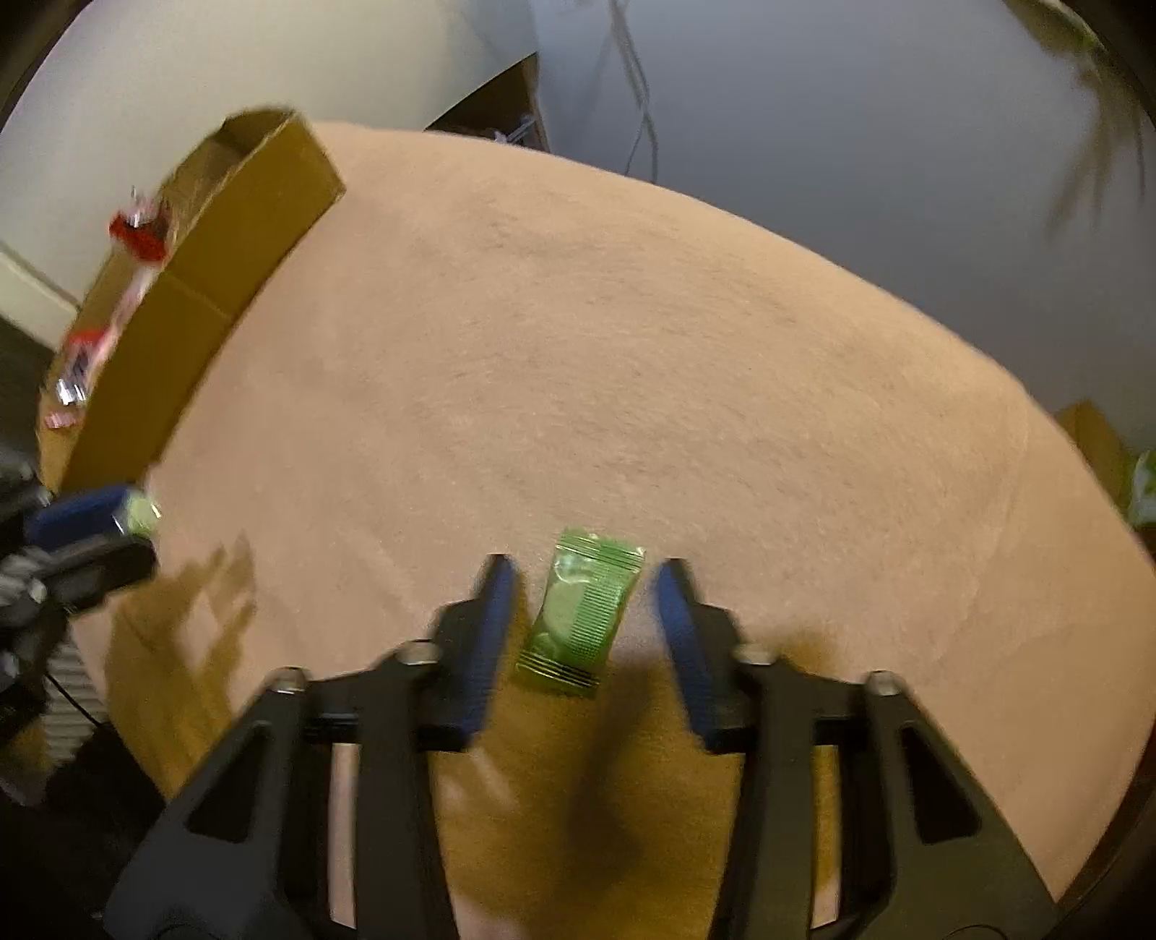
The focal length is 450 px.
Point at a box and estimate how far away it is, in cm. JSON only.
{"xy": [217, 290], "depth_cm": 16.7}
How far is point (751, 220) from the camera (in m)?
0.543
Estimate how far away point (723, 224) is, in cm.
14.0
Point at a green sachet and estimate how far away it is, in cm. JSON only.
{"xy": [582, 612], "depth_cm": 10.9}
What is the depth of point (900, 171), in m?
0.316
